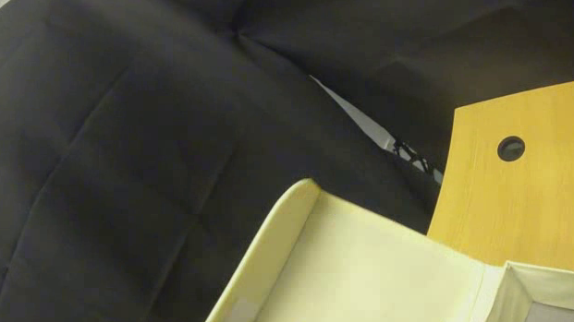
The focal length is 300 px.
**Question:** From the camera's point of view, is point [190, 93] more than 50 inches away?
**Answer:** no

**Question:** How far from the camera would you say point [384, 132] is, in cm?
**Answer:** 97.7 centimetres

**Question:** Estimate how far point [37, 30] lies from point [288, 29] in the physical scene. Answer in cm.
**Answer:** 85.4 centimetres

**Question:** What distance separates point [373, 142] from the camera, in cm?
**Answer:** 91.9 centimetres

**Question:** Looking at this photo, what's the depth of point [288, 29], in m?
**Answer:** 0.759 metres

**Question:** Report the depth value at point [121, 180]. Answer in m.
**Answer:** 0.714 metres

